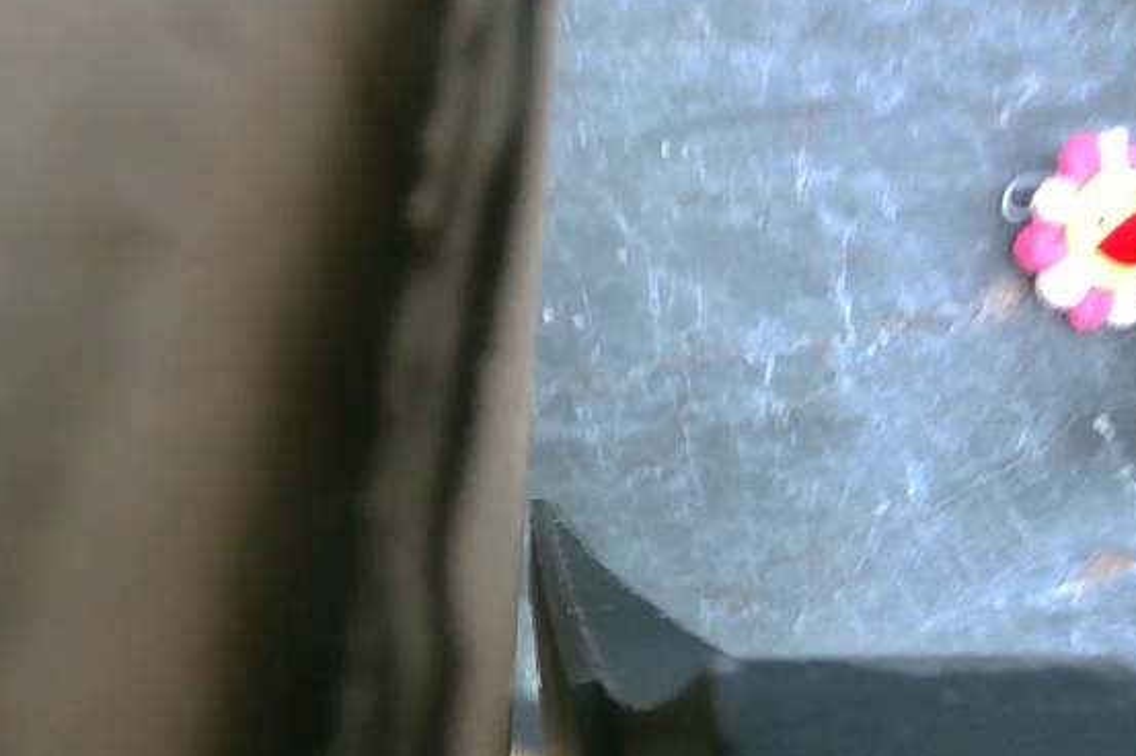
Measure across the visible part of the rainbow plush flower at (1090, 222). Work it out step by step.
Actual size ≈ 6.8 cm
Edge pixels: (1090, 134), (1090, 329)
Apparent size = 329 - 134 = 195 px
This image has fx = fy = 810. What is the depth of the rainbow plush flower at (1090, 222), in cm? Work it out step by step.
Depth = focal length × actual size / apparent size = 810 × 6.8 / 195 = 28.2 cm
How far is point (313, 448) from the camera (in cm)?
25.2
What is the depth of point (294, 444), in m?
0.252
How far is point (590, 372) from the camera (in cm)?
27.1
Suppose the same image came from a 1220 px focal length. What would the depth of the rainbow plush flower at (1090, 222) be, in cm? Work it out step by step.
Depth = focal length × actual size / apparent size = 1220 × 6.8 / 195 = 42.5 cm
